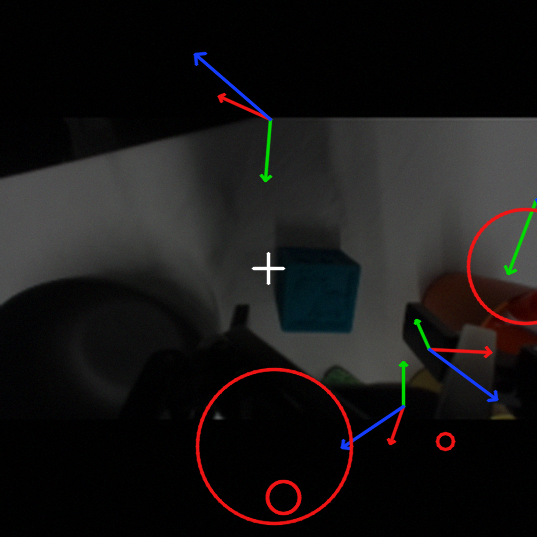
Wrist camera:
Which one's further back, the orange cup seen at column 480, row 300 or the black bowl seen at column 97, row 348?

black bowl

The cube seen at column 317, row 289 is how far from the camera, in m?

0.216

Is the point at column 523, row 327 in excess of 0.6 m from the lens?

nope

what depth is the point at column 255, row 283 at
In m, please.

0.264

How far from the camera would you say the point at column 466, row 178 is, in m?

0.253

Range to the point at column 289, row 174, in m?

0.243

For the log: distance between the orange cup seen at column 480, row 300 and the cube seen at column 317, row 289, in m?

0.119

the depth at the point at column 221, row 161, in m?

0.237

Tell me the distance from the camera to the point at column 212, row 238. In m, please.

0.251

